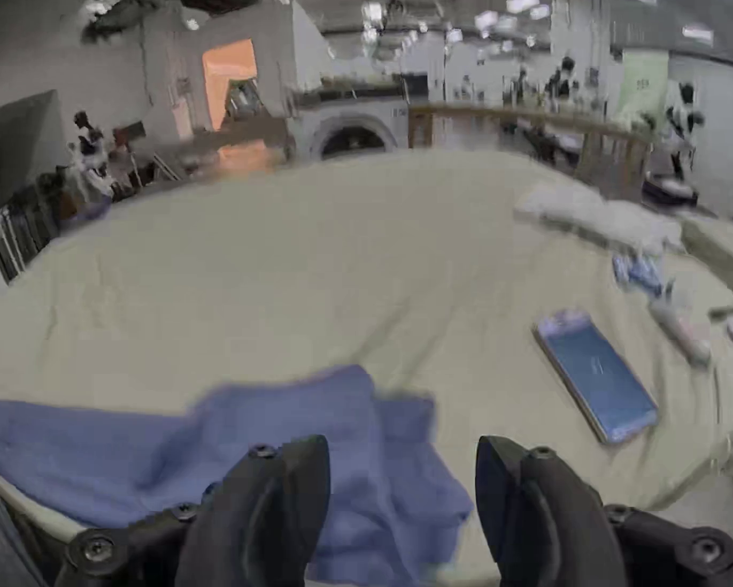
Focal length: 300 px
### Which is the far one, the spot at pixel x=399, y=195 or the spot at pixel x=611, y=226?
spot at pixel x=399, y=195

### I want to know how far the spot at pixel x=397, y=350 is from the camera. (Unit: cm)
30.4

### For this image, determine the depth of the spot at pixel x=244, y=227. (Unit: cm)
59.8

### closer to camera: the spot at pixel x=226, y=131 or the spot at pixel x=283, y=50?
spot at pixel x=226, y=131

### please estimate depth for the spot at pixel x=432, y=444
(Unit: cm)
21.9

### How far do you reckon the spot at pixel x=397, y=350 is from the spot at pixel x=432, y=444 in cm?
10.8

